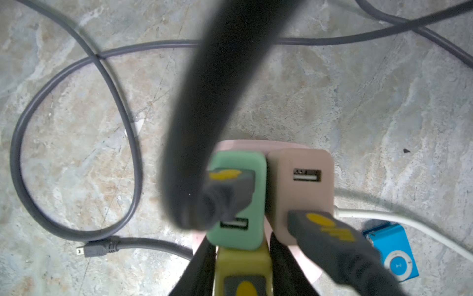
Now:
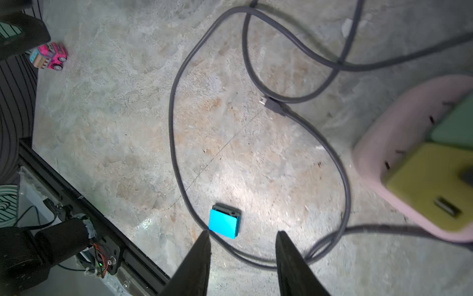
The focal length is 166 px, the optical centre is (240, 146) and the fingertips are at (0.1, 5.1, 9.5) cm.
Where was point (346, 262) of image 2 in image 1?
out of view
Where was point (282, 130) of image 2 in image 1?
[126, 264]
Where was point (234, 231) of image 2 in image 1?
out of view
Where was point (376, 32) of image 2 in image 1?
[156, 124]
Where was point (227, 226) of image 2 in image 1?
out of view
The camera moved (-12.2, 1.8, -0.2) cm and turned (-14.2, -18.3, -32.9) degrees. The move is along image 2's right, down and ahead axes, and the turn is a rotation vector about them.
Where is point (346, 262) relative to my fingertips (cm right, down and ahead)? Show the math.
Same point in image 1: out of view, so can't triangulate
Depth ≈ 17.8 cm
Right of the camera ≈ 11.4 cm
Down from the camera ≈ 11.6 cm
From the fingertips = (right, down, depth) - fingertips = (11.4, 11.6, 17.8) - (0.1, 5.1, 9.5) = (11.3, 6.5, 8.3) cm
Between the fingers? no
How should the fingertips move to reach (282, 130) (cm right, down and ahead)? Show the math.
Same point in image 1: (126, 264)
Lens distortion: small
Corrected for the turn = (126, 264) rotated by (14.2, 18.3, 32.9) degrees = (172, 152)
Shift in x = 172 - 282 = -110 px
Pixels from centre = 172 - 240 = -68 px
Depth = (focal length * move right - pixels from centre * move ahead) / shift = (166 * (-12.2) - (-68) * (-0.2)) / (-110) = (-2025.2 - 13.6) / (-110) = -2038.8 / (-110) = 18.5 cm
Right of the camera = (x - centre x) * depth / focal length = (282 - 240) * 18.5 / 166 = 4.7 cm
Down from the camera = (y - centre y) * depth / focal length = (130 - 146) * 18.5 / 166 = -1.8 cm
From the fingertips = (right, down, depth) - fingertips = (4.7, -1.8, 18.5) - (0.1, 5.1, 9.5) = (4.6, -6.9, 9.0) cm
Between the fingers? no
